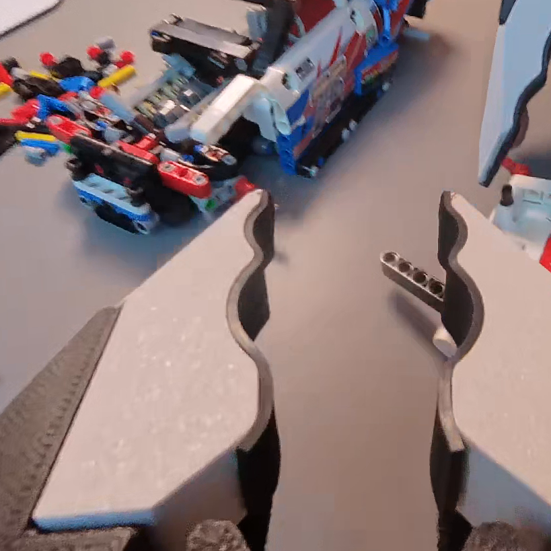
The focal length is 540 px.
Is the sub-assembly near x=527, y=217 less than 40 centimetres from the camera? yes
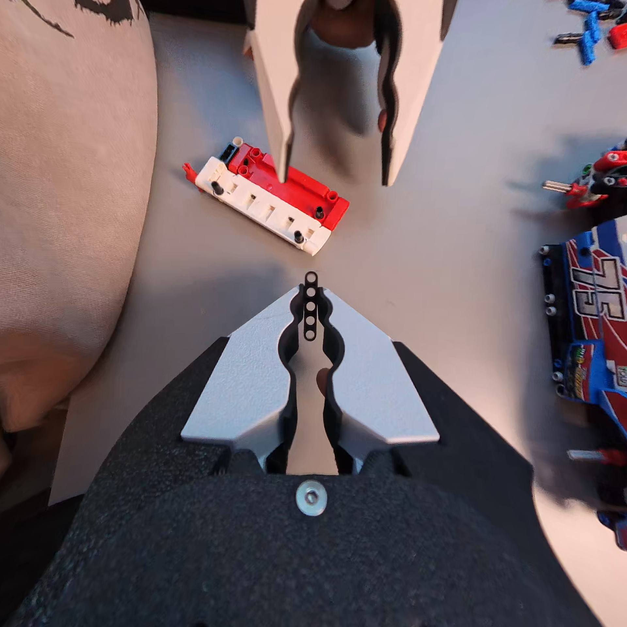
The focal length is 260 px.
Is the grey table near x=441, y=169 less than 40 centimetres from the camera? yes
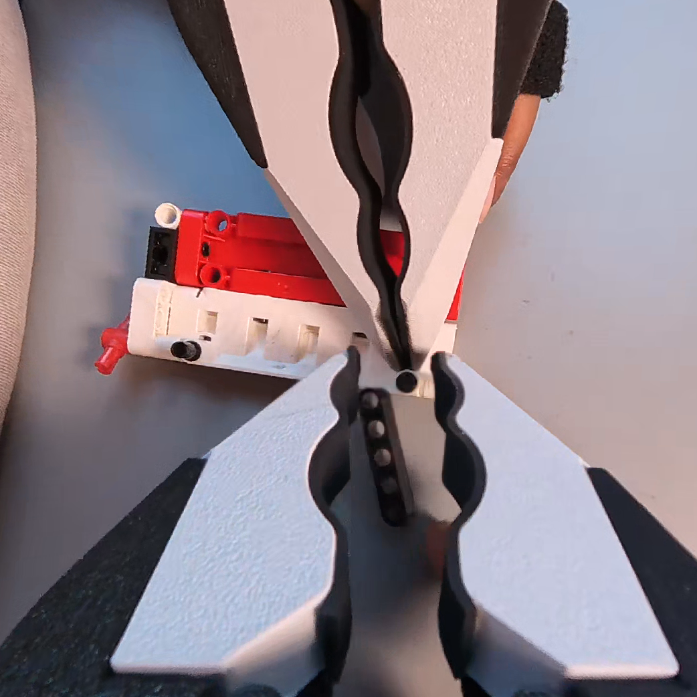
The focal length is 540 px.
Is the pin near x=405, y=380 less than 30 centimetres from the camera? yes
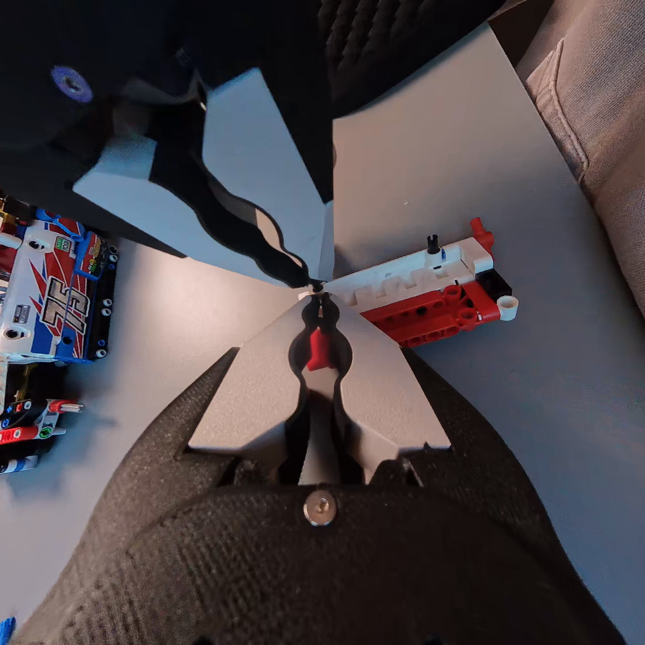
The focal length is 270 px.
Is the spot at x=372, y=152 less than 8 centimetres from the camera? no
